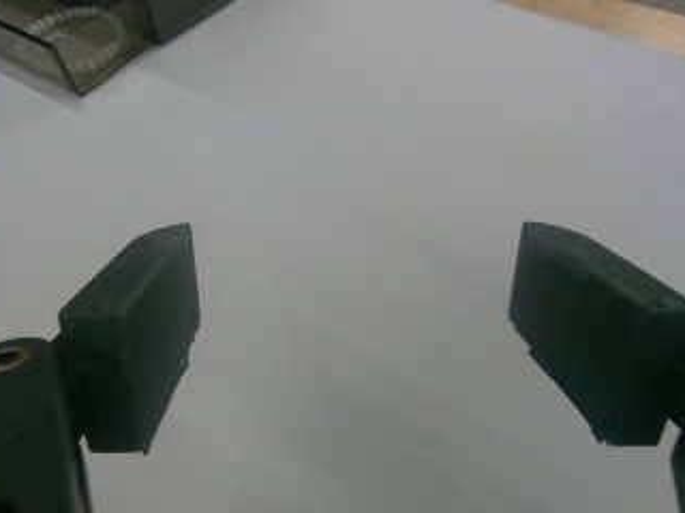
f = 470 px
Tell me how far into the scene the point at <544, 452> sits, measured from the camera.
151 millimeters
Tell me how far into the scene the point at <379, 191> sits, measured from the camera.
215 millimeters
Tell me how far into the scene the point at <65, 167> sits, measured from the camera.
216 millimeters
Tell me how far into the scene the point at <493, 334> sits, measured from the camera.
175 millimeters
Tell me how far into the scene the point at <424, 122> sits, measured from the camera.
244 millimeters
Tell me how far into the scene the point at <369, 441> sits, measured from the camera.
150 millimeters
